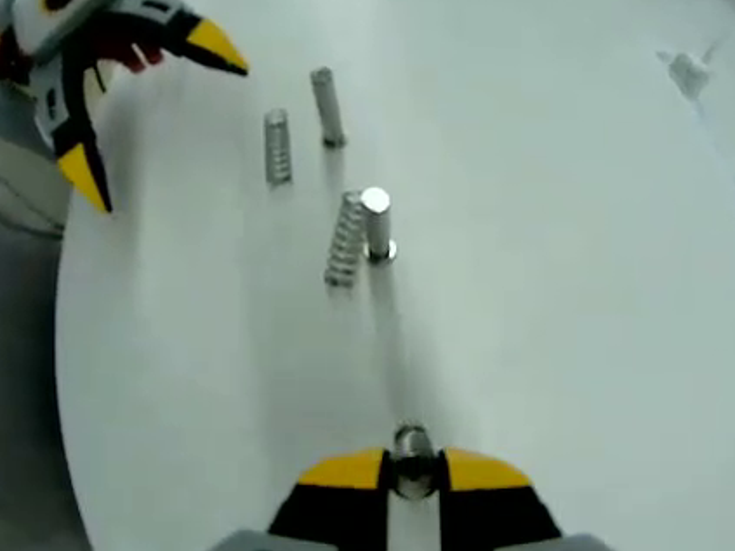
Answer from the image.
distance the point at (473,374) to the spring at (410,451) ... 71 millimeters
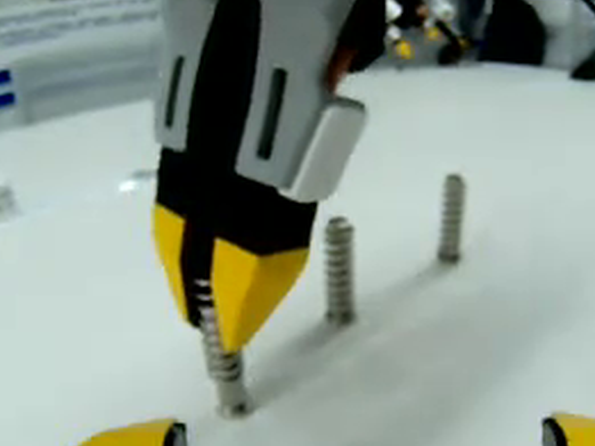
distance the spring at (215,335) to the point at (62,394) ... 98 millimeters
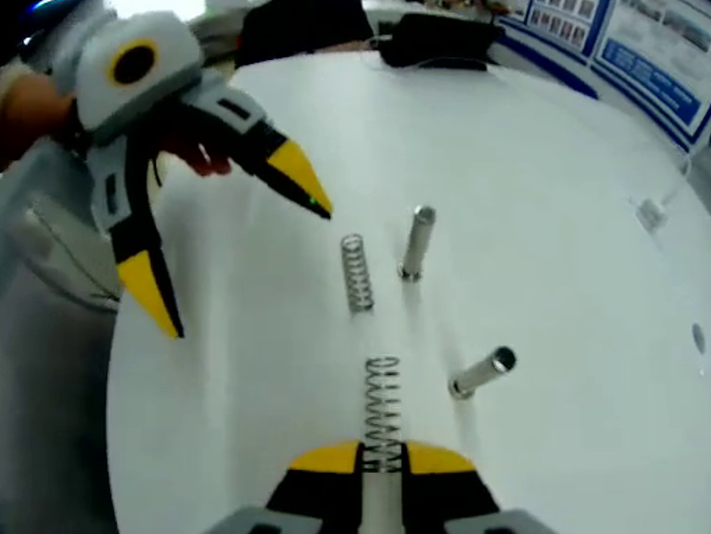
distance the point at (353,437) to the held spring at (379,399) ... 26 millimeters
